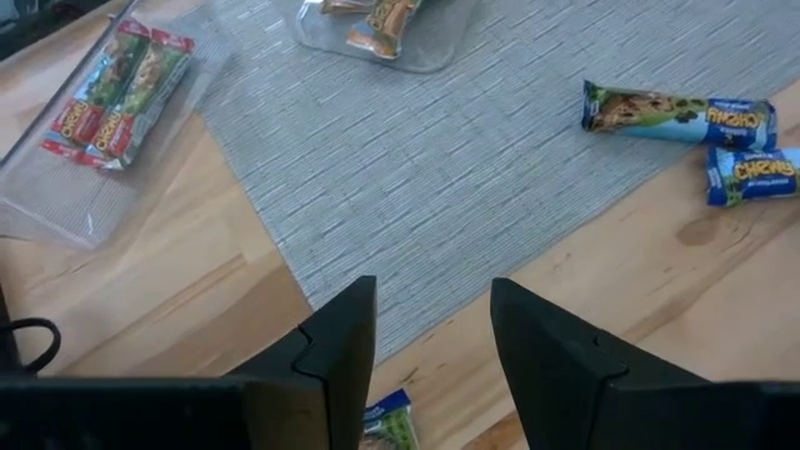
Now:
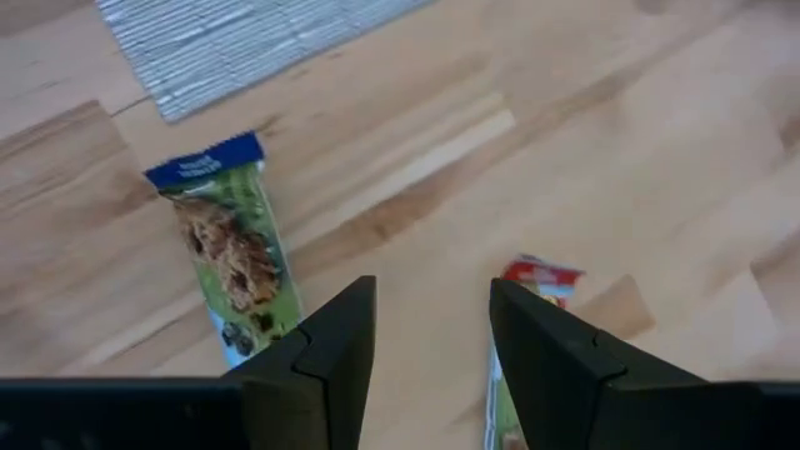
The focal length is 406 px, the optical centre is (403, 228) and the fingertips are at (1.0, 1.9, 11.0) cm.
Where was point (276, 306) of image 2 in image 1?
out of view
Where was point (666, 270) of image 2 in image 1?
out of view
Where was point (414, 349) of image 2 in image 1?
out of view
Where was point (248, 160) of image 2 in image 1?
[400, 406]
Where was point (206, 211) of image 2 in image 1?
[377, 444]
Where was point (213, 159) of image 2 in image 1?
[380, 407]
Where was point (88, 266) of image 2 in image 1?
out of view
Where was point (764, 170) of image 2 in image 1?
out of view
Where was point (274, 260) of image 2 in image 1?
out of view
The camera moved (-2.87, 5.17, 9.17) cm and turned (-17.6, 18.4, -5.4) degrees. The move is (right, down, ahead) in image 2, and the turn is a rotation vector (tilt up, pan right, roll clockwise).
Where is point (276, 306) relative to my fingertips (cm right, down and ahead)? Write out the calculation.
Same point in image 1: out of view, so can't triangulate
Estimated depth: about 15.2 cm
Right of the camera = (x - centre x) * depth / focal length = (276 - 403) * 15.2 / 406 = -4.8 cm
Down from the camera = (y - centre y) * depth / focal length = (306 - 228) * 15.2 / 406 = 2.9 cm
From the fingertips = (right, down, depth) - fingertips = (-4.8, 2.9, 15.2) - (1.0, 1.9, 11.0) = (-5.8, 1.0, 4.2) cm
Would closing now pinch that exact spot? no
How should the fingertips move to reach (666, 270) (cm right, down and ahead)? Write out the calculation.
Same point in image 1: out of view, so can't triangulate
Estimated depth: about 21.4 cm
Right of the camera: about 14.1 cm
Down from the camera: about 2.3 cm
From the fingertips = (right, down, depth) - fingertips = (14.1, 2.3, 21.4) - (1.0, 1.9, 11.0) = (13.1, 0.4, 10.4) cm
Would closing now pinch that exact spot? no
